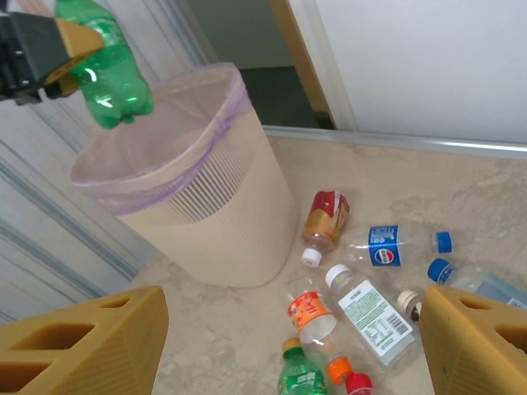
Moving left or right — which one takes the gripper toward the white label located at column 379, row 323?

right

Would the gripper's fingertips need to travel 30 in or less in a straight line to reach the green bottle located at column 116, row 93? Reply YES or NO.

YES

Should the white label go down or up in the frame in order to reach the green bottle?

up

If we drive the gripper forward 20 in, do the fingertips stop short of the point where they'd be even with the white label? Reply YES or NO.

NO

